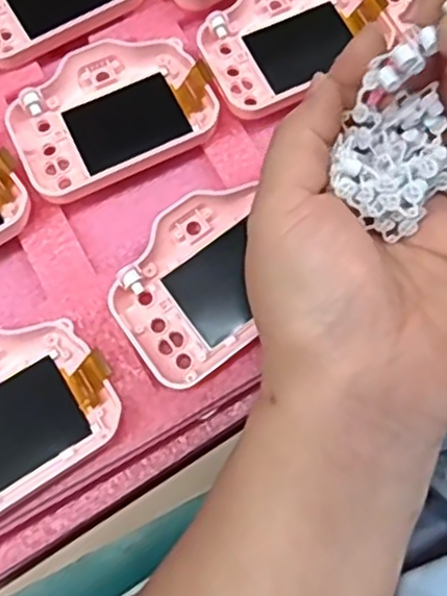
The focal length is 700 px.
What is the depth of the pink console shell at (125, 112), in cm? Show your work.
Opposite edges: (19, 159), (201, 75)
Actual span ≈ 8.6 cm
Apparent span = √((201 - 19)² + (159 - 75)²) = 200 px
Depth = focal length × actual span / apparent span = 700 × 8.6 / 200 = 30.1 cm
